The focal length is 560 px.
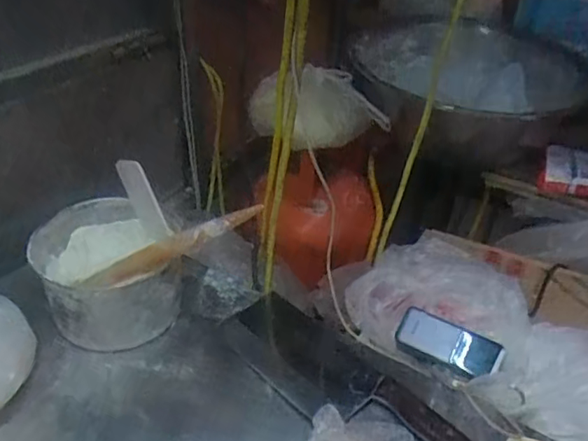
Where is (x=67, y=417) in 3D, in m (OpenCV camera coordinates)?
(-0.241, 0.210, 0.595)

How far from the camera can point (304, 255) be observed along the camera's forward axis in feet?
3.456

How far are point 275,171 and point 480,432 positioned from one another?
1.179 feet

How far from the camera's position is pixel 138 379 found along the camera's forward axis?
2.108 feet

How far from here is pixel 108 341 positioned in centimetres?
63.9

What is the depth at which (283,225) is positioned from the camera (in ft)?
3.320

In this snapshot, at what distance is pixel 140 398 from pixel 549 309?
63.7 centimetres

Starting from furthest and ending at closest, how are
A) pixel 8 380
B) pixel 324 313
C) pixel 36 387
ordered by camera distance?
pixel 324 313, pixel 36 387, pixel 8 380

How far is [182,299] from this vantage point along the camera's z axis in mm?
725

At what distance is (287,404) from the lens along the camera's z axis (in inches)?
24.18

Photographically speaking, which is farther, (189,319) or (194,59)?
(194,59)

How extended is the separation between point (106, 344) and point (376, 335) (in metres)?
0.345

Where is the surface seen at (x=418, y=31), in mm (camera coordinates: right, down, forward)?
(269, -408, 1205)

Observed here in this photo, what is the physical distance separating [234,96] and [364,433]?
0.654m

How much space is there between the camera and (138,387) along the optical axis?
2.082ft

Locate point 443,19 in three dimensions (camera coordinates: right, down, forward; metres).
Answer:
(0.316, -0.425, 1.183)

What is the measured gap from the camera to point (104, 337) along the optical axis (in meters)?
0.637

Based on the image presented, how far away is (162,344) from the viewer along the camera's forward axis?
2.227 ft

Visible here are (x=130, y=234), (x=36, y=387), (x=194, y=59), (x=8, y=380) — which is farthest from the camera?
(x=194, y=59)

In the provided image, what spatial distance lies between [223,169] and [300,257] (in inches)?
10.23

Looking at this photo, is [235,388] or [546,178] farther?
[546,178]

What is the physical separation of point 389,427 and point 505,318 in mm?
248
